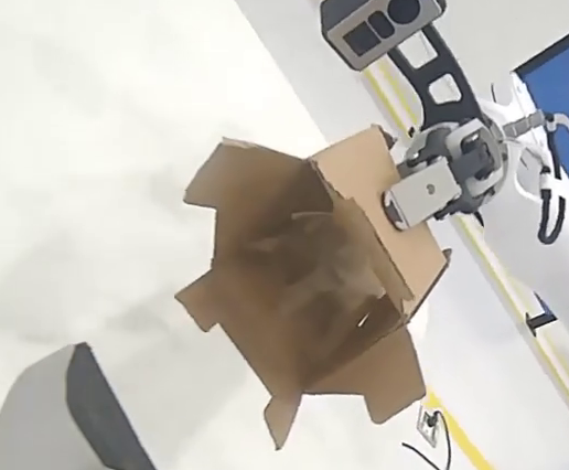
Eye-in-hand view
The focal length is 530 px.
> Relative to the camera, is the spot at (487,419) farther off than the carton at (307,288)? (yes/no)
yes
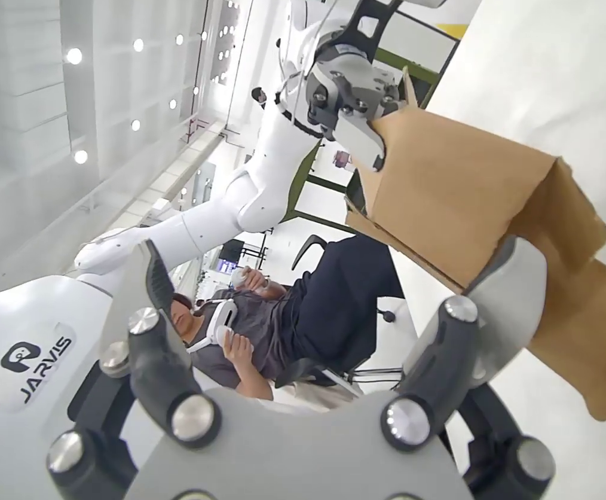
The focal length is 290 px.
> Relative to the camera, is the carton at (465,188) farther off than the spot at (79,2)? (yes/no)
no
